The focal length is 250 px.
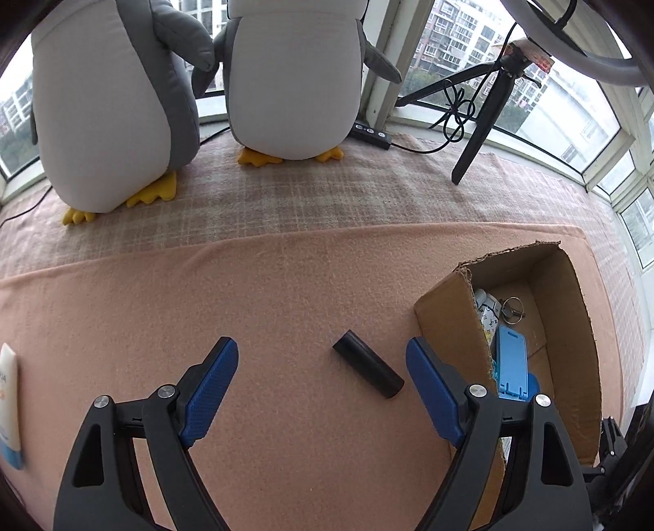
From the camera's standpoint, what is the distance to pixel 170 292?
156 millimetres

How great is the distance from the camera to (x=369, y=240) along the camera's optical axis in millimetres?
198

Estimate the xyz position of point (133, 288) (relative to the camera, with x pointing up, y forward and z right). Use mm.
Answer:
(-12, 151, -144)

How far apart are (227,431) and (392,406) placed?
109 mm

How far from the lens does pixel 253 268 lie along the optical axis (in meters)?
0.17

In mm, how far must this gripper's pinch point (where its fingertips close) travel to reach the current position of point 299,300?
45

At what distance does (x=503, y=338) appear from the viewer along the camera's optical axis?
164 millimetres

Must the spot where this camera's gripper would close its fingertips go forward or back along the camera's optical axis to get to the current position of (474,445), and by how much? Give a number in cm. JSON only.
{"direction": "back", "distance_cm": 8.5}

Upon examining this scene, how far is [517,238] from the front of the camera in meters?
0.25

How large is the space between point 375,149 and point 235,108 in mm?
159

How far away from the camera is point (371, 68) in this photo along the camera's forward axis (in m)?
0.17

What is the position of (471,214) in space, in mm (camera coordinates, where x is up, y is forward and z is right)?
(64, 242, 166)

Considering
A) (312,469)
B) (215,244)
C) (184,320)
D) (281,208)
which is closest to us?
(312,469)

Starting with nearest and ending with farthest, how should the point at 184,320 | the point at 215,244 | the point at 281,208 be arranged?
the point at 184,320 < the point at 215,244 < the point at 281,208

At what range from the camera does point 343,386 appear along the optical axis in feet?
0.49

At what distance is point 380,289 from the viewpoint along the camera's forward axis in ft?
0.60

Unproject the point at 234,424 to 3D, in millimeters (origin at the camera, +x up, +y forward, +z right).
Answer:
(-94, 128, -55)

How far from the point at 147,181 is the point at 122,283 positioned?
91mm

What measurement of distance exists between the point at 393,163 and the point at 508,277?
0.17 m

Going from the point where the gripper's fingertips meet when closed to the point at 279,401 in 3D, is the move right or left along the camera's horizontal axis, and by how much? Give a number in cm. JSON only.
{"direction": "left", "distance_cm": 2.7}

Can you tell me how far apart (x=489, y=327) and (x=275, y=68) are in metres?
0.26

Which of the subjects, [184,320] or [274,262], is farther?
[274,262]

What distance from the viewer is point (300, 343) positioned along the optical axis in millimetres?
157

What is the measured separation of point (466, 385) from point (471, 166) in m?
0.33

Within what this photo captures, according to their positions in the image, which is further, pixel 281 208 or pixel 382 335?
pixel 281 208

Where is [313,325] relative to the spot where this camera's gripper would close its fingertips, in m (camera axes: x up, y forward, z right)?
(-0.001, 0.033, -0.006)

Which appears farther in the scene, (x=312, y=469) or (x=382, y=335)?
(x=382, y=335)
